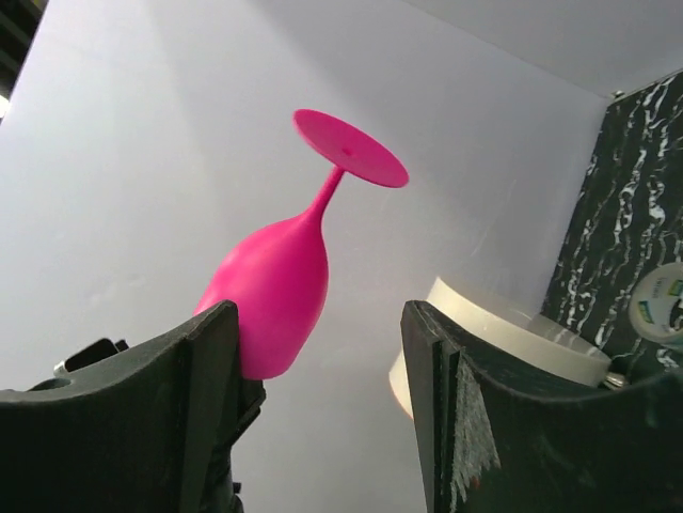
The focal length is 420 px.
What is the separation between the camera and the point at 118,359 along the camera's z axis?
0.089m

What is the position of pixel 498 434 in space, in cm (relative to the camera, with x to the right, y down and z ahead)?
(2.5, 2.7, 6.6)

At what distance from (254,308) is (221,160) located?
1.635ft

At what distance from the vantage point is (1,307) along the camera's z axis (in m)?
0.649

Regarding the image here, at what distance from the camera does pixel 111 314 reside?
0.672 metres

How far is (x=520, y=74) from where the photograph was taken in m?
0.763

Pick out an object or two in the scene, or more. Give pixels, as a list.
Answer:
- magenta glass (280, 278)

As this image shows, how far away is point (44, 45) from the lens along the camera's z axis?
64.8cm

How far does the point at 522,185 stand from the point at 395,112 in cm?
26.9

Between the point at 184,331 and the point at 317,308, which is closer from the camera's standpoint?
the point at 184,331

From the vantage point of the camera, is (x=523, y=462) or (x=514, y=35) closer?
(x=523, y=462)

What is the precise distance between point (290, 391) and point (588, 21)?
0.754m

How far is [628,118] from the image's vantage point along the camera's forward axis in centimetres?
69.8

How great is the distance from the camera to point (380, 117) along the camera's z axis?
726 millimetres

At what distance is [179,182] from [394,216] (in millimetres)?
363

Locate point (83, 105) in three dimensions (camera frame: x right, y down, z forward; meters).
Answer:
(-0.410, -0.246, 0.658)

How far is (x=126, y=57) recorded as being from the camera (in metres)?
0.666

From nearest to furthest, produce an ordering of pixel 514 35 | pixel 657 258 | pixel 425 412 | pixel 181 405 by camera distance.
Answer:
pixel 181 405, pixel 425 412, pixel 657 258, pixel 514 35
